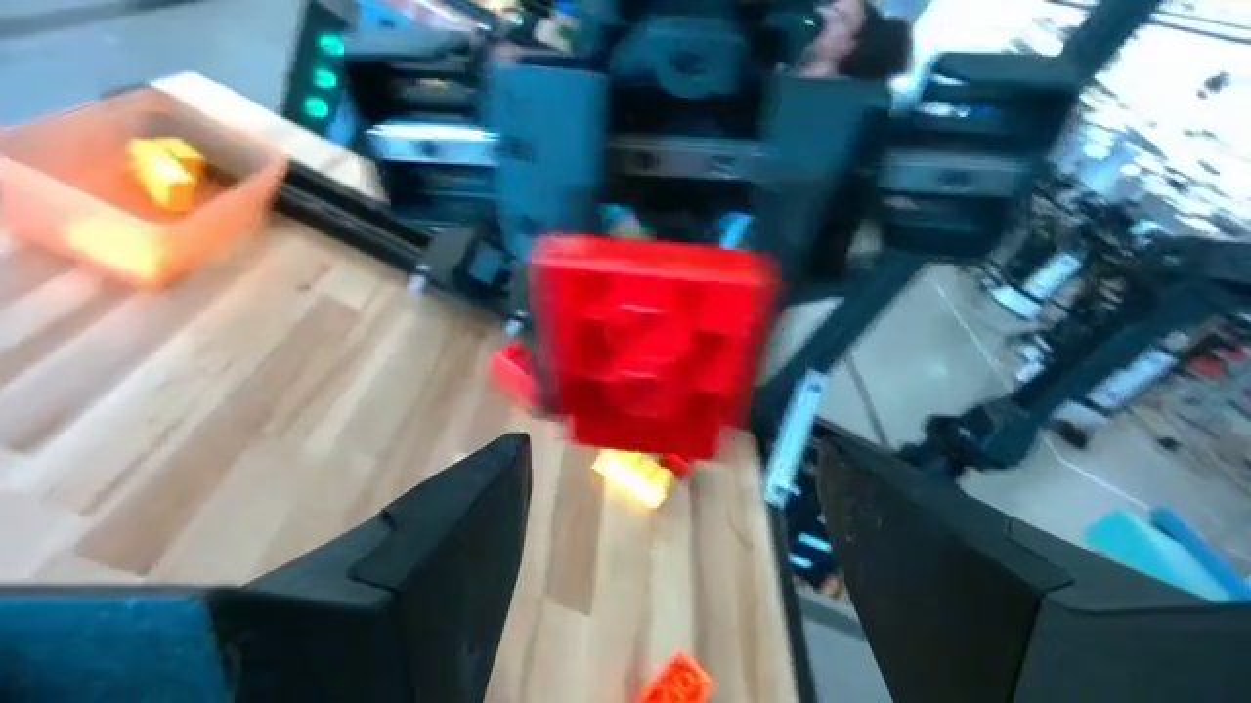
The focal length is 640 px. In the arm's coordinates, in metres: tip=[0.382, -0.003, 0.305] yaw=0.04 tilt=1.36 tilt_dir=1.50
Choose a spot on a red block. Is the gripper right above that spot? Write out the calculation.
Red block: at (653, 309)
Where the gripper would land: below the picture
Gap right in the picture ≈ -0.018 m
Gap up in the picture ≈ 0.011 m
Picture right, in the arm's axes = (cos(yaw), sin(yaw)) = (cos(0.04), sin(0.04)) = (0.999, 0.040)
Picture up, in the arm's axes = (-sin(yaw), cos(yaw)) = (-0.040, 0.999)
Move = gap right × picture right + gap up × picture up = -0.018 × (0.999, 0.040) + 0.011 × (-0.040, 0.999) = (-0.018, 0.010) m
New position = tip + move = (0.382, -0.003) + (-0.018, 0.010) = (0.364, 0.007) m
Distance to move = √((-0.018)² + 0.010²) = 0.021 m
Lined up (within 0.02 m)? 0.021 ≥ 0.02, so no
